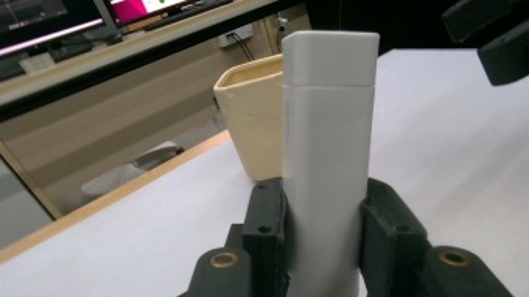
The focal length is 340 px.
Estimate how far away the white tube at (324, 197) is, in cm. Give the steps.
Actual span ≈ 2.1 cm
Edges: (286, 197), (364, 198)
Span in the image = √((364 - 286)² + (198 - 197)²) = 78 px
Depth = focal length · actual span / span in the image = 340 · 2.1 / 78 = 9.2 cm
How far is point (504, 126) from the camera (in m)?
0.33
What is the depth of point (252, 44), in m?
1.57
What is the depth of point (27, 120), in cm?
116.6
